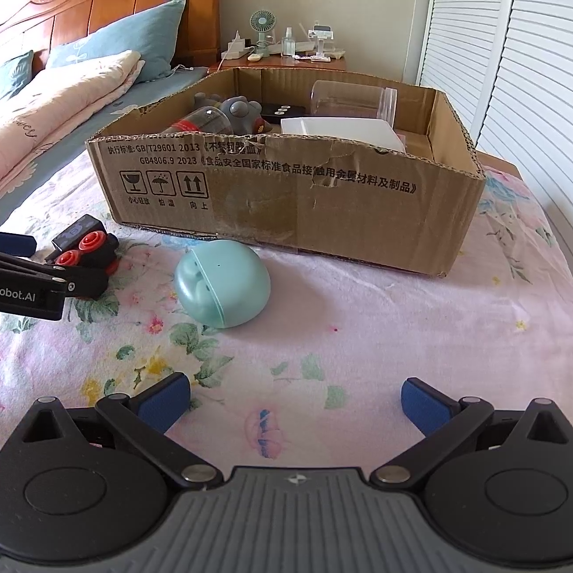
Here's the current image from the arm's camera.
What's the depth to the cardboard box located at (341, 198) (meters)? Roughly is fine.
0.17

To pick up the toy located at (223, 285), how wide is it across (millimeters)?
50

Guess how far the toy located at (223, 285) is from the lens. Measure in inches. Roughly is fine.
6

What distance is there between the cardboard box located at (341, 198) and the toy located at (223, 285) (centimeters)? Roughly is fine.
8

